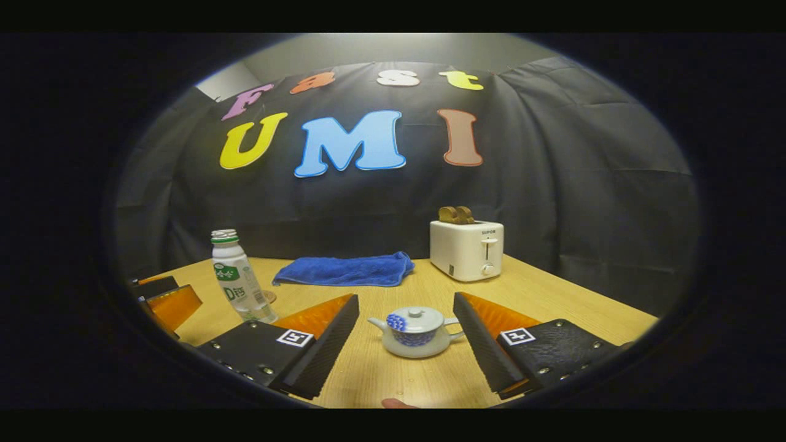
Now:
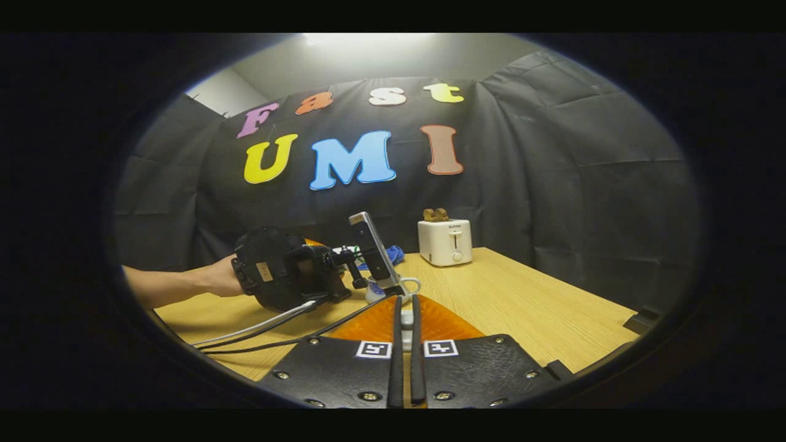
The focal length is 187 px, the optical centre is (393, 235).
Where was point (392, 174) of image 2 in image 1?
[400, 161]
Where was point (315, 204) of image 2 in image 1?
[301, 195]
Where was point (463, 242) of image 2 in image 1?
[495, 252]
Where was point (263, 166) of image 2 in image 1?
[242, 148]
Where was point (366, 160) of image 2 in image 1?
[369, 143]
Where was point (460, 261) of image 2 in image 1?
[489, 275]
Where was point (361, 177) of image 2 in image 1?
[360, 162]
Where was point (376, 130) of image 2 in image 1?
[384, 109]
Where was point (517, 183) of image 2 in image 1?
[540, 184]
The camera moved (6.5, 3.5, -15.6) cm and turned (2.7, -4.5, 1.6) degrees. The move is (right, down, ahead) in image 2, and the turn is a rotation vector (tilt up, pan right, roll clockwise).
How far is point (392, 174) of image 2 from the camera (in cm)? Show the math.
Match in image 1: (400, 161)
Lens distortion: too large to triangulate
Depth ≈ 73.1 cm
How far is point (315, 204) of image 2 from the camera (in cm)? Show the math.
Match in image 1: (301, 195)
Lens distortion: too large to triangulate
Depth ≈ 74.6 cm
